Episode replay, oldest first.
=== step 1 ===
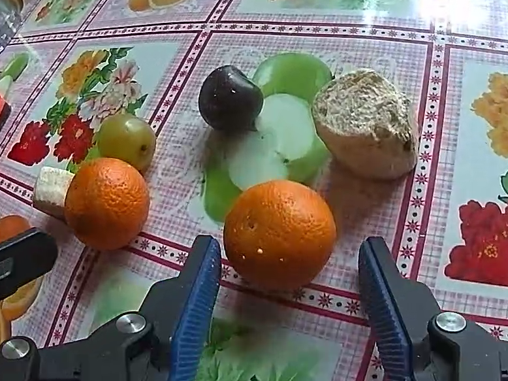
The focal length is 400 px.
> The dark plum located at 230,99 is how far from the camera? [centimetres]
Roughly 15.8 centimeters from the viewpoint.
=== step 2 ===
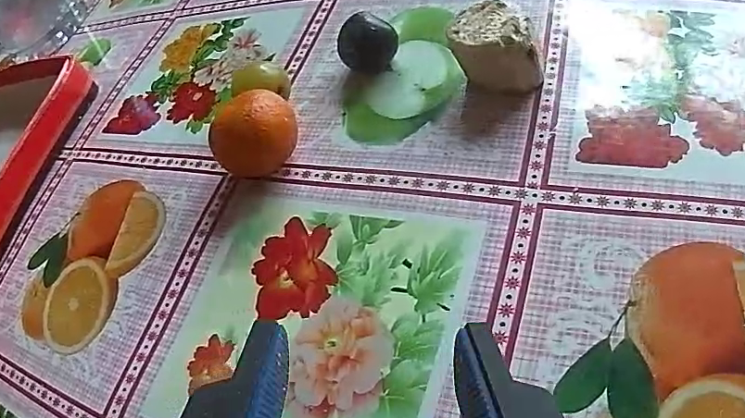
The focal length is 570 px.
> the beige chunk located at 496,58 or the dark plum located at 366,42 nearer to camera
The beige chunk is the nearer one.
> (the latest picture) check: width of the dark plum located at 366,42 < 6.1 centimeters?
Yes
